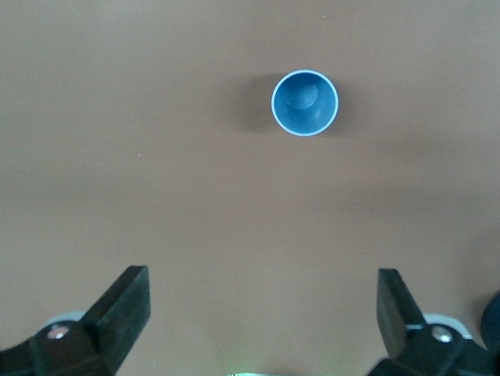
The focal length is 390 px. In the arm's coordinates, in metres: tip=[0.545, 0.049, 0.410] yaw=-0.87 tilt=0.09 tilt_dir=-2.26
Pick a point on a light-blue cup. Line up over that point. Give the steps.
Light-blue cup: at (304, 102)
Spot straight below the gripper: (277, 119)
Gap right in the image: about 0.039 m
Gap up in the image: about 0.026 m
Image right, in the arm's axes = (cos(yaw), sin(yaw)) = (cos(-0.87), sin(-0.87)) = (0.645, -0.764)
Image up, in the arm's axes = (-sin(yaw), cos(yaw)) = (0.764, 0.645)
Move = gap right * image right + gap up * image up = 0.039 * (0.645, -0.764) + 0.026 * (0.764, 0.645) = (0.045, -0.013) m
Goal = tip + move = (0.545, 0.049) + (0.045, -0.013) = (0.590, 0.036) m
Length of the move = sqrt(0.045^2 + (-0.013)^2) = 0.047 m
Lined up already (within 0.02 m)? 0.047 >= 0.02, so no
